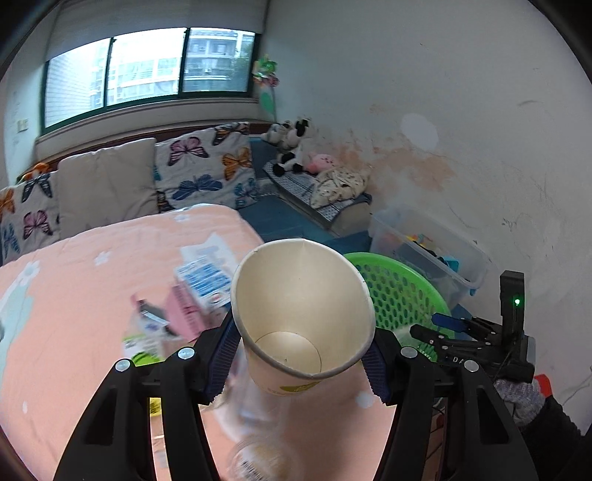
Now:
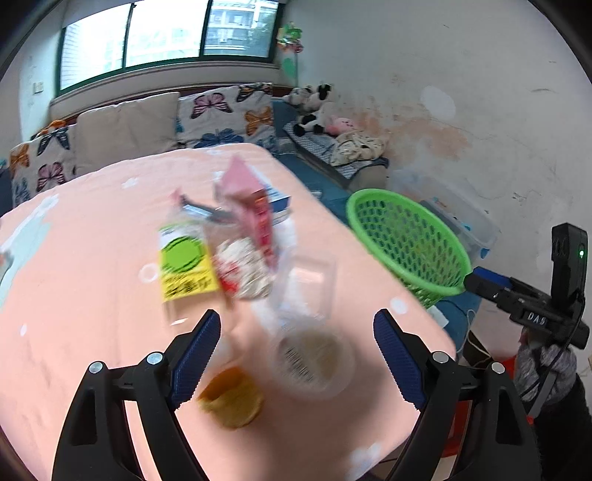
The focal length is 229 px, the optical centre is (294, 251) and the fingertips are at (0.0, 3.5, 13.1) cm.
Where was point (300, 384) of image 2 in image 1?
out of view
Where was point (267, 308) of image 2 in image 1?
[228, 415]
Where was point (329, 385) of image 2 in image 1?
out of view
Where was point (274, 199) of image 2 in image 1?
[223, 303]
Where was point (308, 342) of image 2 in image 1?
[261, 454]
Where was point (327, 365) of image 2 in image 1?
[281, 471]
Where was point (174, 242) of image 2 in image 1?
[136, 357]
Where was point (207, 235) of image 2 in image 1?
[164, 350]
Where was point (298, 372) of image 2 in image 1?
[254, 477]
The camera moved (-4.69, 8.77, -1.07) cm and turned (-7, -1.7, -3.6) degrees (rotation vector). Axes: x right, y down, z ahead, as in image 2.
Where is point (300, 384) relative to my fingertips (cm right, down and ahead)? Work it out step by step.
Same point in image 1: out of view, so can't triangulate
Depth: about 14.9 cm
Right of the camera: about 0.4 cm
Down from the camera: about 9.8 cm
From the fingertips = (right, down, depth) - fingertips = (0.4, 9.8, 14.9) - (0.0, 3.5, 13.1) = (0.4, 6.3, 1.8) cm
If I closed now, would that point be between the fingertips? no
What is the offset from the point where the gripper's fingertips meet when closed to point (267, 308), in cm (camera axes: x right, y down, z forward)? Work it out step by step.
Same point in image 1: (228, 415)
Lens distortion: too large to triangulate
Depth: about 22.3 cm
Right of the camera: about -2.8 cm
Down from the camera: about 5.7 cm
From the fingertips = (right, down, depth) - fingertips = (-2.8, 5.7, 22.3) - (0.0, 3.5, 13.1) = (-2.8, 2.2, 9.2) cm
If I closed now, would that point be between the fingertips? no
